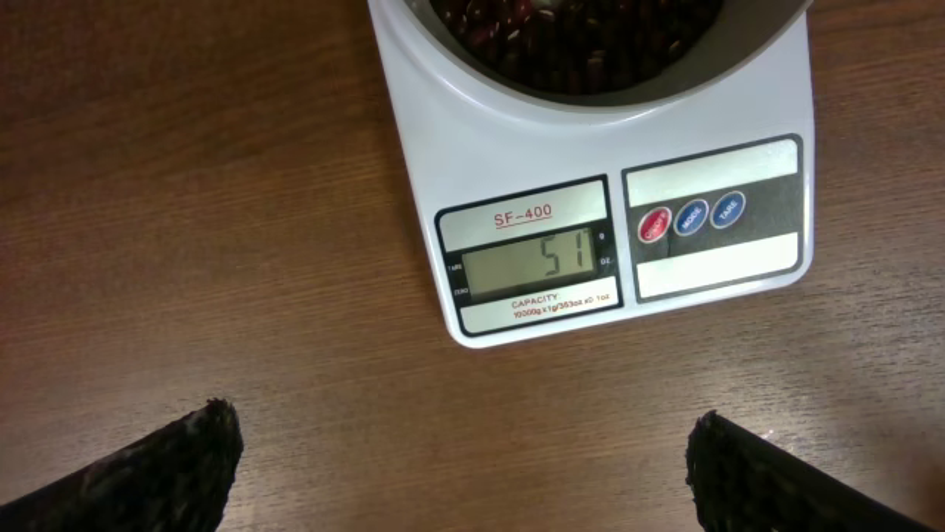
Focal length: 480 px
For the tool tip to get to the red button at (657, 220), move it 2.9 inches to the right, 0.2 inches up and 4.2 inches forward.
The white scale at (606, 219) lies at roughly 7.4 inches from the camera.
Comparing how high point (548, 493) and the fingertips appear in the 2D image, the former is lower.
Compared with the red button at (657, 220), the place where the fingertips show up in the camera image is lower.
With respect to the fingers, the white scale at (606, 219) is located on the right.
